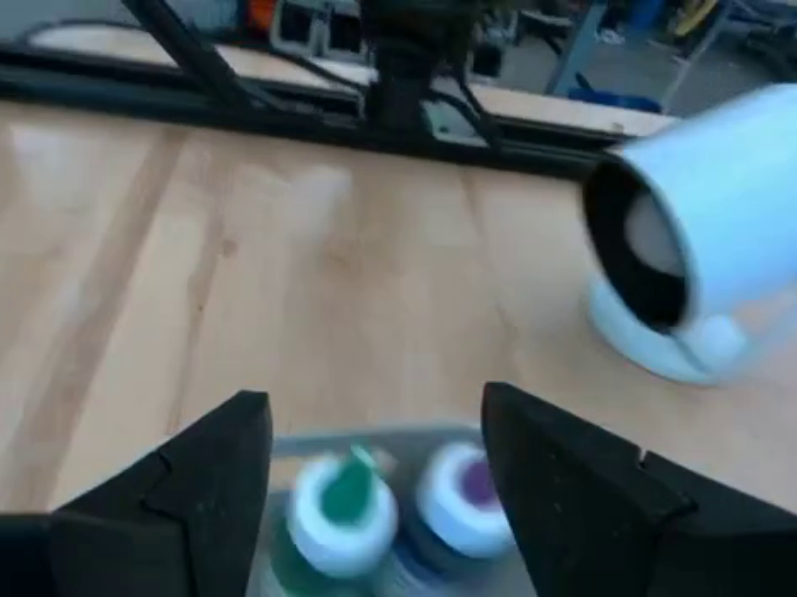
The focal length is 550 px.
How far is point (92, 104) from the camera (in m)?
0.450
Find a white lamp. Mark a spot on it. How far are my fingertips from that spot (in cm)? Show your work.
Where the fingertips would meet: at (379, 402), depth ≈ 10.9 cm
White lamp: at (726, 201), depth ≈ 25.3 cm
Forward = object depth - fingertip depth = 25.3 - 10.9 = 14.4 cm
Right of the fingertips ≈ 17.4 cm
Down from the fingertips ≈ -6.8 cm
Distance = sqrt(forward^2 + right^2 + down^2) = sqrt(14.4^2 + 17.4^2 + (-6.8)^2) = 23.6 cm
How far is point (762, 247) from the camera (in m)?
0.255
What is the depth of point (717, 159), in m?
0.258
